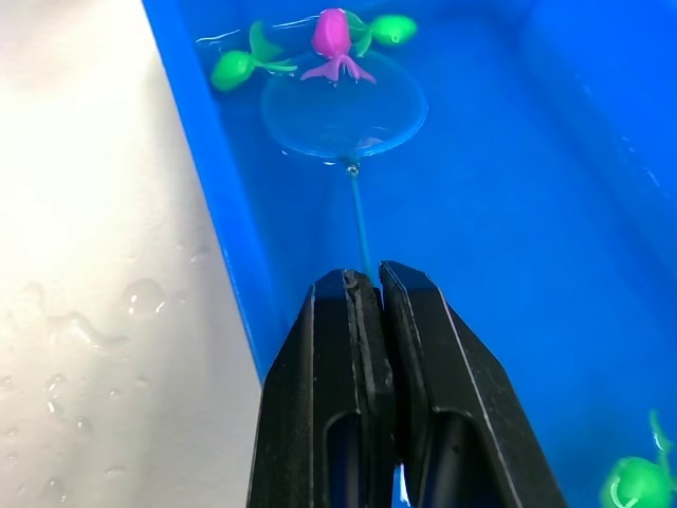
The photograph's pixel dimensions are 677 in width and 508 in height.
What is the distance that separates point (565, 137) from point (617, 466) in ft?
0.453

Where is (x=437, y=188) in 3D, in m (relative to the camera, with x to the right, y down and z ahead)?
(0.043, -0.026, 0.178)

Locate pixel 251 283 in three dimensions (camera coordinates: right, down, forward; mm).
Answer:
(-23, 9, 113)

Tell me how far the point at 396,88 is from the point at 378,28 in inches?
1.43

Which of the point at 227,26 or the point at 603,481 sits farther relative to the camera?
the point at 227,26

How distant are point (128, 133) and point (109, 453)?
157 millimetres

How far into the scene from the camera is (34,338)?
0.177 meters

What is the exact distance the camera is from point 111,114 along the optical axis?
228 millimetres

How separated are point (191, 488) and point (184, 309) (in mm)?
71

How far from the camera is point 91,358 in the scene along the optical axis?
17.5cm

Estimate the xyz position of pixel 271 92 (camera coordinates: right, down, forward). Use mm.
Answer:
(-30, -71, 187)

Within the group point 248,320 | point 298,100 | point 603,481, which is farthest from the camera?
point 298,100

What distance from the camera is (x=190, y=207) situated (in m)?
0.205

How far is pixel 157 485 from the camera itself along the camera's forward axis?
155 millimetres

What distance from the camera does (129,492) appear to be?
15.4cm

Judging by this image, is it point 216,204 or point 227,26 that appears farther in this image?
point 227,26

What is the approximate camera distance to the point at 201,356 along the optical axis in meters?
0.177

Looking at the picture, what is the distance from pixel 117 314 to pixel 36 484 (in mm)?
68

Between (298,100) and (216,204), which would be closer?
(216,204)

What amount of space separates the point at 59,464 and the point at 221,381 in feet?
0.216

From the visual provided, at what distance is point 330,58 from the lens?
0.623ft

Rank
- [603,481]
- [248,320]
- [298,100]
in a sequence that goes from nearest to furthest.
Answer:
[248,320]
[603,481]
[298,100]

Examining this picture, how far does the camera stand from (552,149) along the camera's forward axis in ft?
0.626
